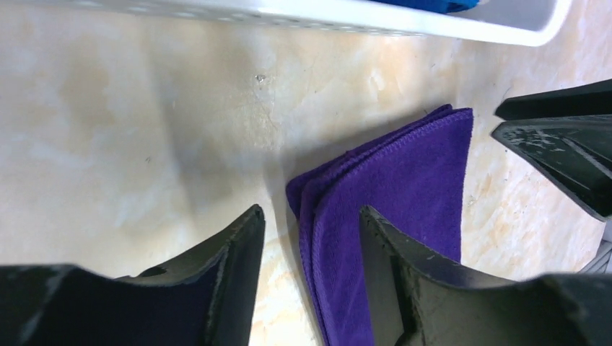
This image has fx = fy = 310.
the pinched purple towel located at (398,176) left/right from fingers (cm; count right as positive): 6
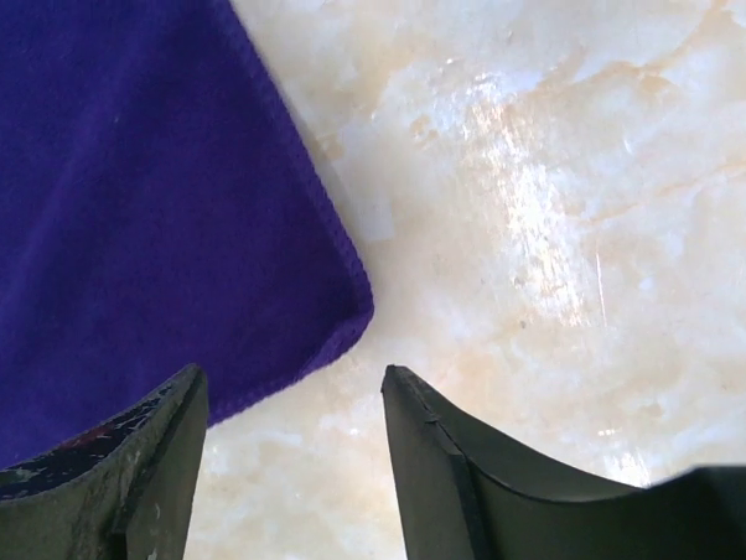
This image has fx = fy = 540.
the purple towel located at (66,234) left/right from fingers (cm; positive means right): -8
